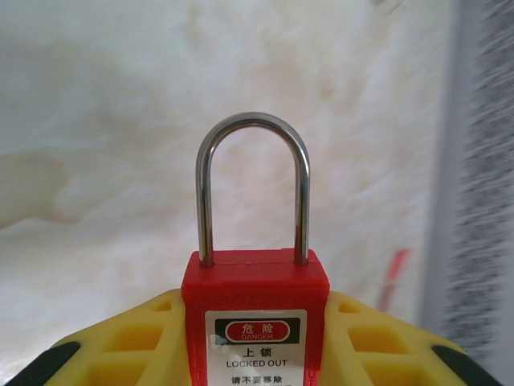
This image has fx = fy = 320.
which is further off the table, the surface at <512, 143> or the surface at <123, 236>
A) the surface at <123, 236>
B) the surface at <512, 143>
B
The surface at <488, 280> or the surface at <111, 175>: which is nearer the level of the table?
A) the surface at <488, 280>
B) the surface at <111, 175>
B
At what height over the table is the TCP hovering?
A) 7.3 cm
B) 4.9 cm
A
